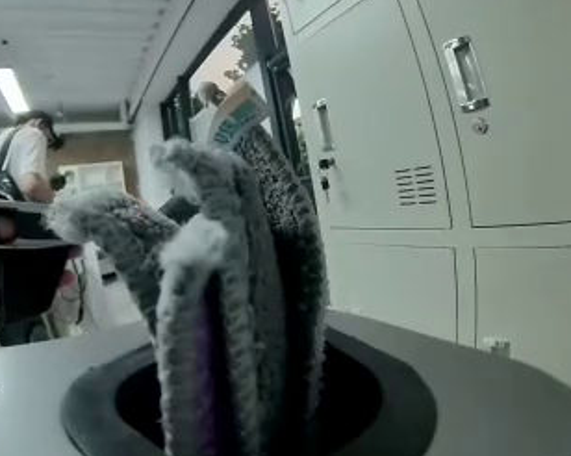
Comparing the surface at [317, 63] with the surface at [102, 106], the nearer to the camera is the surface at [317, 63].
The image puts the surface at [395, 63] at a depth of forty centimetres.
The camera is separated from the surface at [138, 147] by three hundred seventy centimetres.
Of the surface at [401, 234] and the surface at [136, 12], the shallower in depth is the surface at [401, 234].
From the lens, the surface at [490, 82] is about thirty-one centimetres away.
